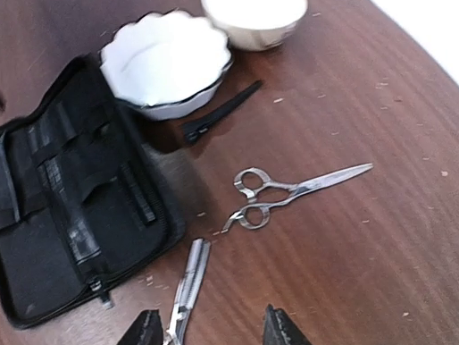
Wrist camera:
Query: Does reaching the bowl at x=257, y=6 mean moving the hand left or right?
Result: right
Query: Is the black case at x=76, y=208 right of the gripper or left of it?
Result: left
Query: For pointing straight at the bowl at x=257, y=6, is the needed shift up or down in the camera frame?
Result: up
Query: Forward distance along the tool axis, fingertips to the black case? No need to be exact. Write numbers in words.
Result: sixteen centimetres
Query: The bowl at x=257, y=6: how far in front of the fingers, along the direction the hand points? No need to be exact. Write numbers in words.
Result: thirty centimetres
